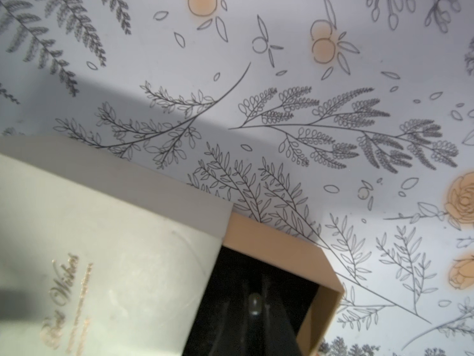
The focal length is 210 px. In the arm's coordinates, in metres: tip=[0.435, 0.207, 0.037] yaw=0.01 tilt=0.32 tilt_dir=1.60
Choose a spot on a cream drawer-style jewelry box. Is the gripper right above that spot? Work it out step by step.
Cream drawer-style jewelry box: at (87, 243)
Going straight down, the gripper lands at: (253, 289)
Gap right in the picture ≈ -0.060 m
Gap up in the picture ≈ 0.027 m
Picture right, in the arm's axes = (cos(yaw), sin(yaw)) = (cos(0.01), sin(0.01)) = (1.000, 0.010)
Picture up, in the arm's axes = (-sin(yaw), cos(yaw)) = (-0.010, 1.000)
Move = gap right * picture right + gap up * picture up = -0.060 * (1.000, 0.010) + 0.027 * (-0.010, 1.000) = (-0.060, 0.026) m
New position = tip + move = (0.435, 0.207) + (-0.060, 0.026) = (0.375, 0.233) m
Length of the move = sqrt((-0.060)^2 + 0.026^2) = 0.065 m
Lined up (within 0.02 m)? 0.065 >= 0.02, so no
